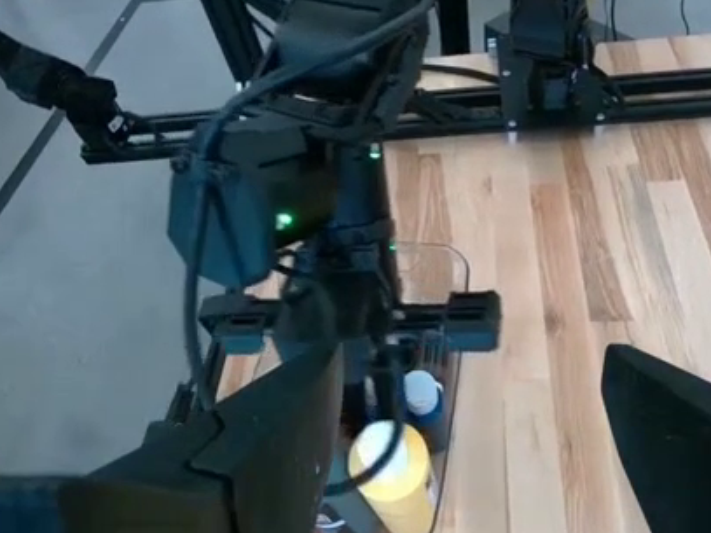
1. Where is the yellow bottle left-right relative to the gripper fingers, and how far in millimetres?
25 millimeters to the left
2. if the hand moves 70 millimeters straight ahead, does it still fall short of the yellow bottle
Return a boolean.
true
